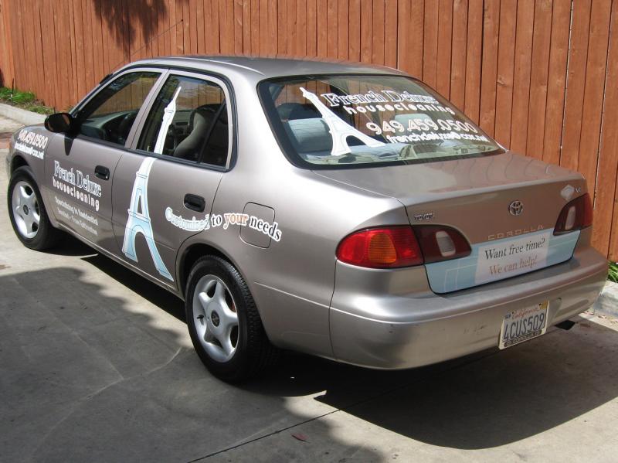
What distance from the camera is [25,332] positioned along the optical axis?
15.7ft

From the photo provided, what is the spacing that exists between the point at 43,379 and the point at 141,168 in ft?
4.33

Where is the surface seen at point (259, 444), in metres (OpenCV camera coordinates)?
(-0.23, 0.98, 3.63)

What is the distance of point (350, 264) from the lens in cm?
336

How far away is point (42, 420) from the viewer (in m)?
3.78

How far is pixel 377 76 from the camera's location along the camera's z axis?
473 cm

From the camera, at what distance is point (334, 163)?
12.6 feet

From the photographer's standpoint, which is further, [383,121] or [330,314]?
[383,121]

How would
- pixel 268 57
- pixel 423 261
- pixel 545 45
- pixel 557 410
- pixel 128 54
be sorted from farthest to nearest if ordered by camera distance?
1. pixel 128 54
2. pixel 545 45
3. pixel 268 57
4. pixel 557 410
5. pixel 423 261

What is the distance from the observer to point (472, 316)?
3439mm

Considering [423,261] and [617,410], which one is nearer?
[423,261]

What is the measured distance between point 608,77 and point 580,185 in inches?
77.9

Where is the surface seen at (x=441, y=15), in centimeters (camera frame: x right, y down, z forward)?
(112, -182, 666)

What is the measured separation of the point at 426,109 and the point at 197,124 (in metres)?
1.30

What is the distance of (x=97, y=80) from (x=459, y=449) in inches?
371

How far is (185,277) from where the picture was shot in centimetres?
446

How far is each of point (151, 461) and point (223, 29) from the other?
21.7ft

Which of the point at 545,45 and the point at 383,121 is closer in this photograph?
the point at 383,121

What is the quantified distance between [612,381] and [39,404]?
120 inches

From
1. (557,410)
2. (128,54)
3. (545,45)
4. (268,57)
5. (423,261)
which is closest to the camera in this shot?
(423,261)

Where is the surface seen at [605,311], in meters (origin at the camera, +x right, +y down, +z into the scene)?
(2.01, 0.54, 5.36)

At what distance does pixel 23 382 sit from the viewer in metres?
4.15

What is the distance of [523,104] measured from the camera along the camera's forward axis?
20.3 ft
